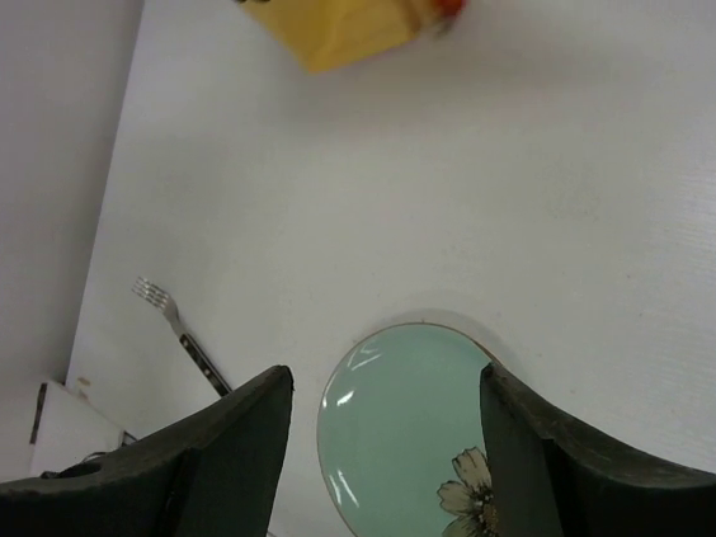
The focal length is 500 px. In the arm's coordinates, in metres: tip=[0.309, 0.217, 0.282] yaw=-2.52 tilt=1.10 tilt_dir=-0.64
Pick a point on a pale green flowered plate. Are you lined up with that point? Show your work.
Pale green flowered plate: pixel (401, 447)
Where the gripper would land if it went straight down: (572, 374)
Gap right in the image ≈ -0.145 m
Gap up in the image ≈ -0.060 m
Image right, in the arm's axes = (cos(yaw), sin(yaw)) = (cos(-2.52), sin(-2.52)) = (-0.813, -0.582)
Image up, in the arm's axes = (-sin(yaw), cos(yaw)) = (0.582, -0.813)
Move = gap right × image right + gap up × image up = -0.145 × (-0.813, -0.582) + (-0.060) × (0.582, -0.813) = (0.083, 0.133) m
Goal = tip + move = (0.309, 0.217) + (0.083, 0.133) = (0.392, 0.350) m
Length of the move = √(0.083² + 0.133²) = 0.157 m
Lined up (within 0.02 m)? 0.157 ≥ 0.02, so no
